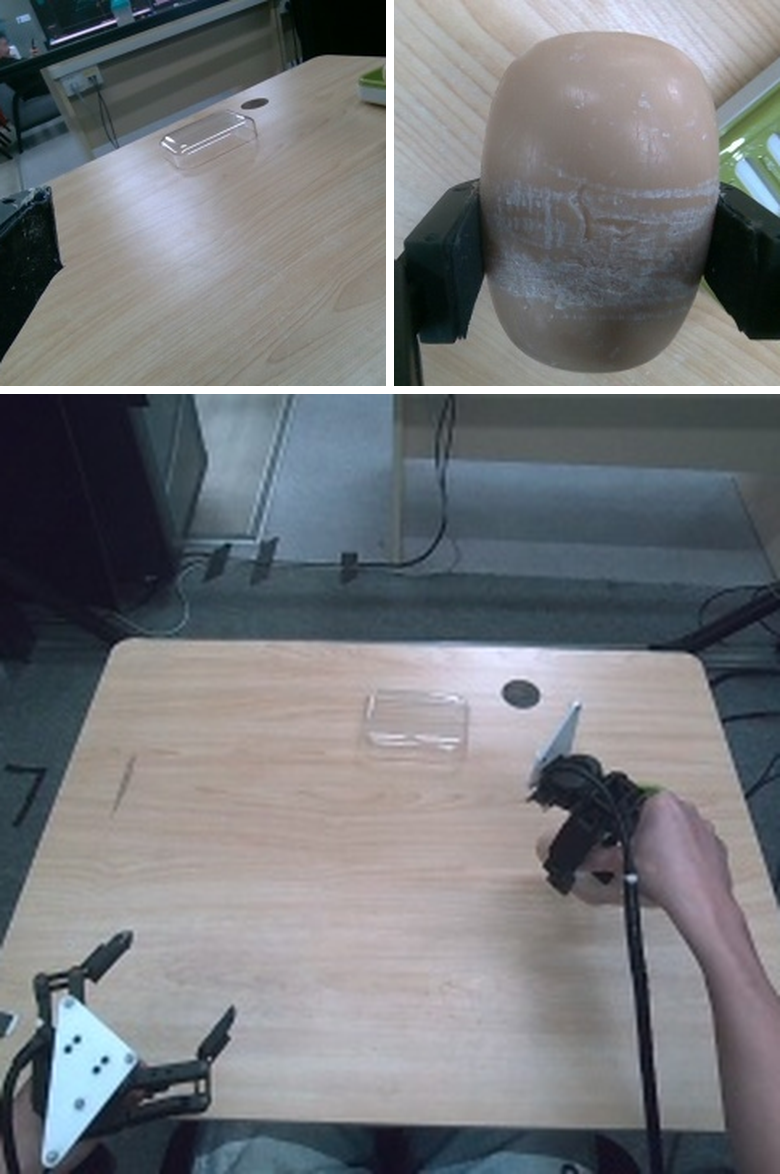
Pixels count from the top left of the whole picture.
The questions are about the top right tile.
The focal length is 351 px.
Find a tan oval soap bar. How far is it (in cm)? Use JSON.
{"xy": [600, 200], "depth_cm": 6.8}
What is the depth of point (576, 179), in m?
0.067
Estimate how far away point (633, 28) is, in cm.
14.6
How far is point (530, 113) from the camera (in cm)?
6.6
